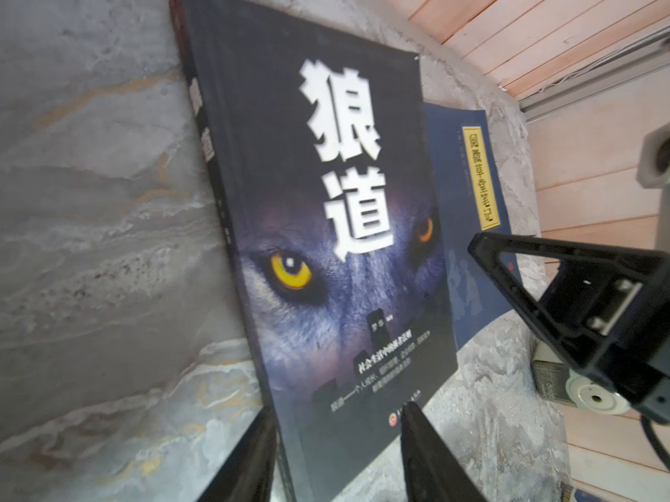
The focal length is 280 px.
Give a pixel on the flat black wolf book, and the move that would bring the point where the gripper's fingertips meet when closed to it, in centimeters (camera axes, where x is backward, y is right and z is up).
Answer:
(335, 261), offset (-4.4, -0.1, 4.7)

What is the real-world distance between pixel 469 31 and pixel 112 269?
356 mm

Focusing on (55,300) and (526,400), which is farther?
(526,400)

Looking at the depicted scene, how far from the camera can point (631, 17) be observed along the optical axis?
1.023ft

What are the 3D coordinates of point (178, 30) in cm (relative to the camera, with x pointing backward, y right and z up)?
(-10.7, -5.8, 7.7)

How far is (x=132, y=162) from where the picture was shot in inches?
3.93

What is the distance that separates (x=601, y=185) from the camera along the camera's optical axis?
42.9 cm

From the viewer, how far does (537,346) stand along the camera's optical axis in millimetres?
367

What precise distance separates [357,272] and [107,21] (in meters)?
0.13

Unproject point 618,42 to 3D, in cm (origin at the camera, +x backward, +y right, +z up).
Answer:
(-34.9, 35.3, 24.3)

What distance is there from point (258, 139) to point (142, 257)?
60 millimetres

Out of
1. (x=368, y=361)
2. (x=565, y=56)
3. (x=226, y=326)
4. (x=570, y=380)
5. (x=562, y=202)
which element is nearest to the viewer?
(x=226, y=326)

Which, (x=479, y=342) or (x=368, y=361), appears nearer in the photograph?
(x=368, y=361)

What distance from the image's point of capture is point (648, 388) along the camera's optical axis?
0.12m

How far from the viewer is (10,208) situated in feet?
0.26

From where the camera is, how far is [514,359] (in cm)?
31.7

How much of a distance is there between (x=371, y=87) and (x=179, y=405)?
16.9 cm

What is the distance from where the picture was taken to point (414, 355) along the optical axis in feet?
0.56
